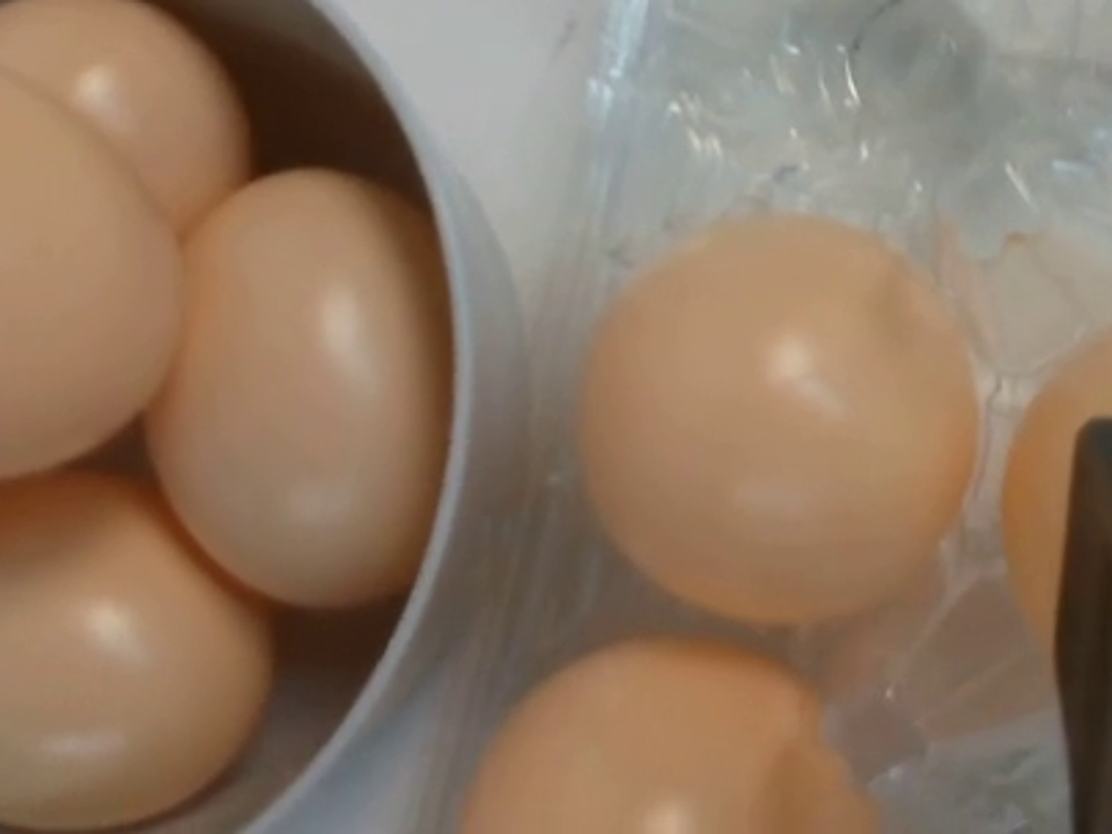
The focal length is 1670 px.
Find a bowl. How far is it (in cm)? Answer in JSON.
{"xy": [325, 105], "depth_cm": 21.5}
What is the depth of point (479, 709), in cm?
21.1
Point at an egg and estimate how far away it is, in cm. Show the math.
Location: (778, 401)
Edge pixels: (778, 215), (778, 624)
Size in the image = 624 - 215 = 409 px
Physical size ≈ 4.4 cm
Distance = focal length · physical size / size in the image = 1670 · 4.4 / 409 = 18.0 cm
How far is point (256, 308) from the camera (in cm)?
18.4
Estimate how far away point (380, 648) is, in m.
0.209
